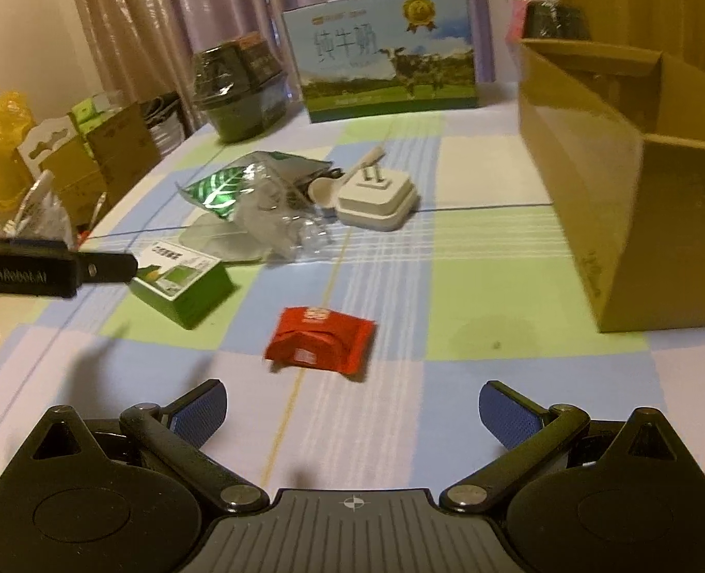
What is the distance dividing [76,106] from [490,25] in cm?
158.1

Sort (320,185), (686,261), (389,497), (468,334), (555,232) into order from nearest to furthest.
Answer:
(389,497) → (686,261) → (468,334) → (555,232) → (320,185)

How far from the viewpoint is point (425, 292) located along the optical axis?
0.267 meters

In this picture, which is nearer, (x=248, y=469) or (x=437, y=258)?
(x=248, y=469)

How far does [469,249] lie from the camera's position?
29.4 centimetres

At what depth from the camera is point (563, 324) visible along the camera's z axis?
0.219 meters

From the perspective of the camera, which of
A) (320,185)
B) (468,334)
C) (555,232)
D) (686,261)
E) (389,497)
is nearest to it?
(389,497)

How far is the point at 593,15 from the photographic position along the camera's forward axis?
48.0cm

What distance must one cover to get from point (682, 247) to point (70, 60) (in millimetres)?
2243

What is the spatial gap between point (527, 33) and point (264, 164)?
0.413 metres

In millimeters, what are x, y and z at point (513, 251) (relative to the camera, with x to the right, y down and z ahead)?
(124, -27, 282)

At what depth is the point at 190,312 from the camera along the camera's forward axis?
11.09 inches

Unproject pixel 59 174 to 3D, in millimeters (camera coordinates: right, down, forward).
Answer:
(-964, -372, 973)

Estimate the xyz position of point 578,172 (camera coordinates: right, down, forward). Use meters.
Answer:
(0.155, -0.079, 0.227)

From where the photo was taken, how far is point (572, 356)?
0.201 m

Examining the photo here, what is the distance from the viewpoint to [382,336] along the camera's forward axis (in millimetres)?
245

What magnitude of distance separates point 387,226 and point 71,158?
117.8 centimetres

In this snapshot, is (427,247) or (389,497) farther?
(427,247)

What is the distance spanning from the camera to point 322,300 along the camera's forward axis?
0.281m

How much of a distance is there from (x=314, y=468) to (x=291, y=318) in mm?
93

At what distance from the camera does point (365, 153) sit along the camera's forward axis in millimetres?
462

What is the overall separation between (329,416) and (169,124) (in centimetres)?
154.7
